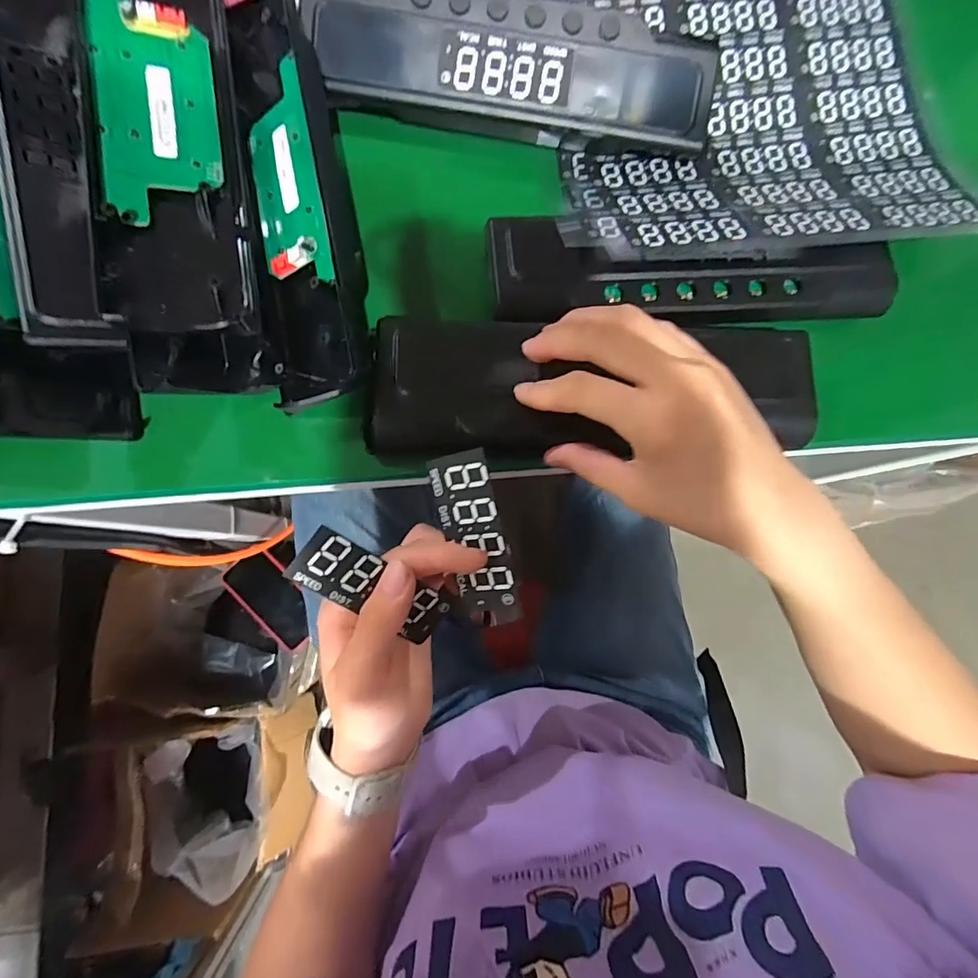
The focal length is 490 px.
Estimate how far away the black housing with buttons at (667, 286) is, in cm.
29.7
